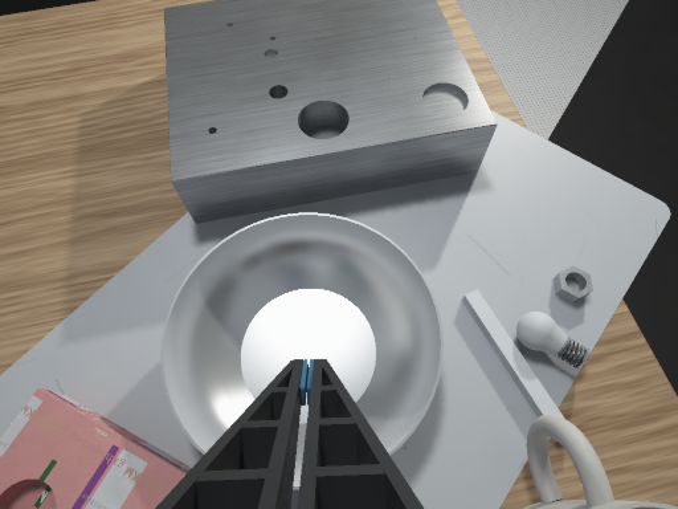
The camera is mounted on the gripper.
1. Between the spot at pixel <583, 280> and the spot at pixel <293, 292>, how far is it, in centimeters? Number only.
18.5
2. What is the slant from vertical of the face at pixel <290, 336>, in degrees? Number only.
90
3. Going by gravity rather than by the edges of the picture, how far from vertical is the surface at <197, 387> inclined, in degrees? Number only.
42
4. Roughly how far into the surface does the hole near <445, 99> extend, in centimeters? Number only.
0.4
